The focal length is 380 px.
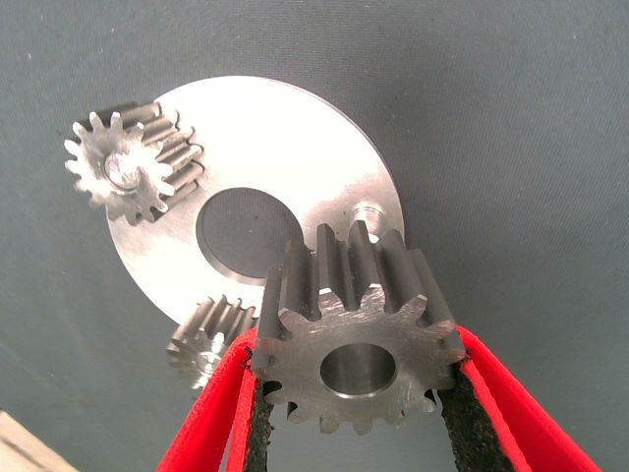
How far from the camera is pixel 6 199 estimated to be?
7.31 inches

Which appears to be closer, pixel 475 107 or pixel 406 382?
pixel 406 382

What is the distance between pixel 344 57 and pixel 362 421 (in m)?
0.120

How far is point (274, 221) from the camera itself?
170mm

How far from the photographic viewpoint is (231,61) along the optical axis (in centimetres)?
14.3

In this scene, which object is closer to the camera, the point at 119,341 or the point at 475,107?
the point at 475,107

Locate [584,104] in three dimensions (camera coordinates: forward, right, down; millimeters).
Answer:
(134, 96, -50)

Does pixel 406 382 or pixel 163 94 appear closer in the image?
pixel 406 382

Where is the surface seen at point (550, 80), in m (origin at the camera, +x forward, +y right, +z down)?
(0.132, 0.083, -0.058)

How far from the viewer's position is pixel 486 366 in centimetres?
7.1

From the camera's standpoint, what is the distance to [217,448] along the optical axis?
66 millimetres

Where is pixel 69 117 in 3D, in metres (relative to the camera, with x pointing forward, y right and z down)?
(0.161, -0.107, -0.054)

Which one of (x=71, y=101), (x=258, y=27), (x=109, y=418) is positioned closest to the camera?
(x=258, y=27)

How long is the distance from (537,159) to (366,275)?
0.113 metres

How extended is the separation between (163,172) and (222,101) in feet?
0.119

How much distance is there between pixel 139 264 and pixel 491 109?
6.65 inches

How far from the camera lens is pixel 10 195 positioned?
7.25 inches

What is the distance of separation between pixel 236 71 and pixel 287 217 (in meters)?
0.062

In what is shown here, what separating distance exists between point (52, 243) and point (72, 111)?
73 millimetres

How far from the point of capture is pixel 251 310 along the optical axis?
18.7cm

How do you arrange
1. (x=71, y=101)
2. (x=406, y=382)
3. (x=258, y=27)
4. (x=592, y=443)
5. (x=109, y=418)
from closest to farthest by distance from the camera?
1. (x=406, y=382)
2. (x=258, y=27)
3. (x=71, y=101)
4. (x=592, y=443)
5. (x=109, y=418)

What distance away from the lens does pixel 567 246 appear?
0.522 feet

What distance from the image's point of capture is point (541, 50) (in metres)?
0.128
